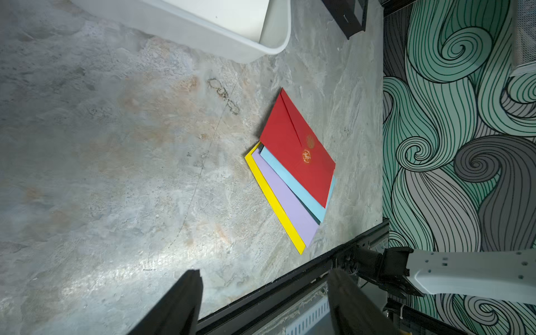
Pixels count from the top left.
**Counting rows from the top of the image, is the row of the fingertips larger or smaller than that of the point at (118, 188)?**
Larger

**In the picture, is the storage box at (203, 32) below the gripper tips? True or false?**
False

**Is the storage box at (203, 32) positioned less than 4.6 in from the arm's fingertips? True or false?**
False

